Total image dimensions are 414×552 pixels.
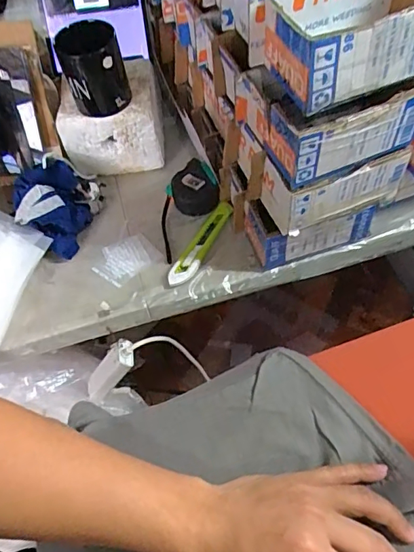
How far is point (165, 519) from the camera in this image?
1.092 ft

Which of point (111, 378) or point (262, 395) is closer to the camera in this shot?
point (262, 395)

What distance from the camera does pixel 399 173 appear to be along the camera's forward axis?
0.575 meters

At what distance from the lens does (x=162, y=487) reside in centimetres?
34.8

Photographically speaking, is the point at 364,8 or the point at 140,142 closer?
the point at 364,8

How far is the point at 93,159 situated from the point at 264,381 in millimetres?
497

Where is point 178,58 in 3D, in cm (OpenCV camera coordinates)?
(-4.4, -33.7, 74.3)

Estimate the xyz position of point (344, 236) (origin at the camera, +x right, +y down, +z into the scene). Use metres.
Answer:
(0.189, -0.055, 0.658)

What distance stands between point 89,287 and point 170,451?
0.339 meters

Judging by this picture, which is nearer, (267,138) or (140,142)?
(267,138)

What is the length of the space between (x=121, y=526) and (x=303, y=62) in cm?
40.5

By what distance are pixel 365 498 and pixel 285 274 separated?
0.378m

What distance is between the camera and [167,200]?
75.0cm

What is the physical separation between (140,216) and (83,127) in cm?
15.5

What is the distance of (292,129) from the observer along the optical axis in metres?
0.475

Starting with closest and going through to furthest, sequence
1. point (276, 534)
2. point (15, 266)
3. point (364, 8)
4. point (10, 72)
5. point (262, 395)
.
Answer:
point (276, 534) < point (262, 395) < point (364, 8) < point (15, 266) < point (10, 72)

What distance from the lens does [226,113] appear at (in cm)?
65.1

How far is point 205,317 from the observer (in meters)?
1.424

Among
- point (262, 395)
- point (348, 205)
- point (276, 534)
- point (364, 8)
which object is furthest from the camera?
point (348, 205)

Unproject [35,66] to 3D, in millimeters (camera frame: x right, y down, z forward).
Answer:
(-250, -307, 706)

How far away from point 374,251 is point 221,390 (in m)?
0.377

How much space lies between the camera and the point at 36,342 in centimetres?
65.6

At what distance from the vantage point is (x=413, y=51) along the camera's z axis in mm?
445
